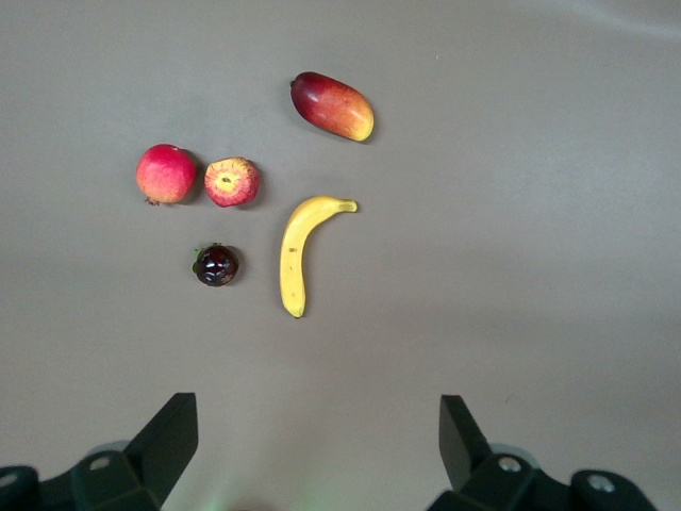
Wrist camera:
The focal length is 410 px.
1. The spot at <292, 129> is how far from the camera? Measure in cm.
58.9 cm
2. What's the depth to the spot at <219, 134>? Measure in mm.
593 mm
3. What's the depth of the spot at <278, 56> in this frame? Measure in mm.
571 mm
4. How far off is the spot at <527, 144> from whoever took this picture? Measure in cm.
58.4 cm
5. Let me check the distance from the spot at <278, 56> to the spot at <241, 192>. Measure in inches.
7.9 in
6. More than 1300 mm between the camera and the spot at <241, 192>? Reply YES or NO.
NO
